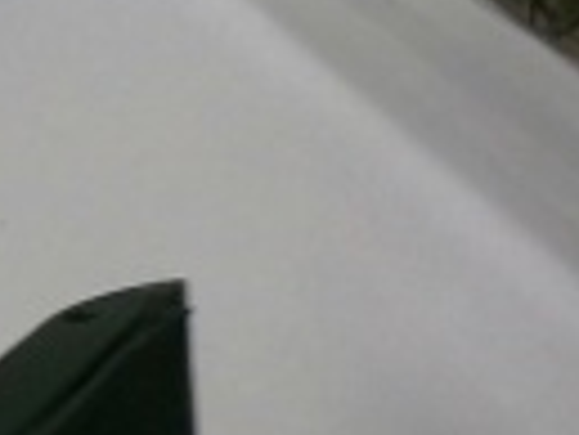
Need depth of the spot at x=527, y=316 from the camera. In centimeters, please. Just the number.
16.4
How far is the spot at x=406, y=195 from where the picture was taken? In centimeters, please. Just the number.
18.8
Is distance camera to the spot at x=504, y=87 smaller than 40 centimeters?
yes
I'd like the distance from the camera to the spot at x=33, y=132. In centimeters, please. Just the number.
22.9
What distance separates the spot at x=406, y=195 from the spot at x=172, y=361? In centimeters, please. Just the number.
11.0
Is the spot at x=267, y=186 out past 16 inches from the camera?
no
